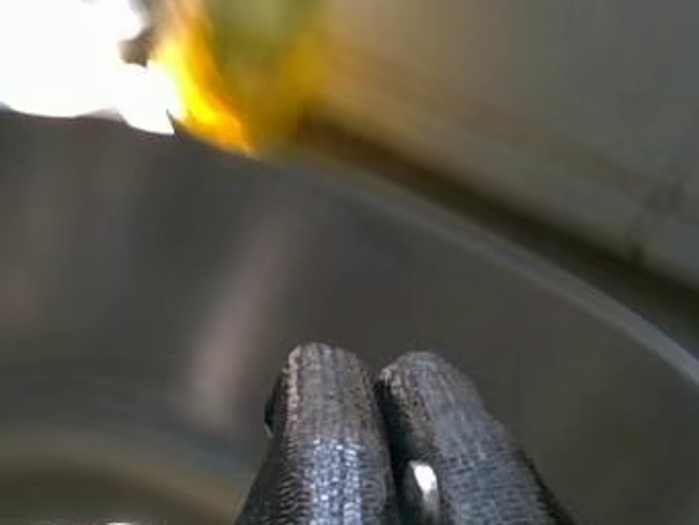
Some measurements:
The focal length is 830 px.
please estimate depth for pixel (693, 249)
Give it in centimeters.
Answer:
approx. 42.0 cm
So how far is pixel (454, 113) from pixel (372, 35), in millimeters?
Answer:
approx. 56 mm
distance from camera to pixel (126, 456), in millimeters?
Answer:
approx. 438 mm
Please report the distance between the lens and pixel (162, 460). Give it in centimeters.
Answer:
approx. 44.1 cm
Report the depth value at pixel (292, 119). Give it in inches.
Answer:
approx. 16.5 in
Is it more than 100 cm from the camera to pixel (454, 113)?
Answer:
no
